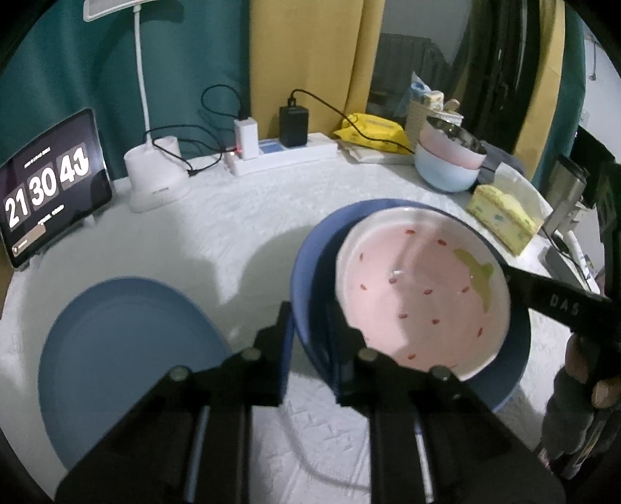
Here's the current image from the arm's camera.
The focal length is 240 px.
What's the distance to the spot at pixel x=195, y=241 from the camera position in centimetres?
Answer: 24.4
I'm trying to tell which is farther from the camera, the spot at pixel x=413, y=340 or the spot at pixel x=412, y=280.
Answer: spot at pixel x=412, y=280
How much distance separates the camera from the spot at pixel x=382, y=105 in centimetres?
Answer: 67.9
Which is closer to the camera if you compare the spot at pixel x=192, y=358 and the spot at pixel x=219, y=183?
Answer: spot at pixel x=192, y=358
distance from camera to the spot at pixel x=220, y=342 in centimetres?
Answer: 12.8
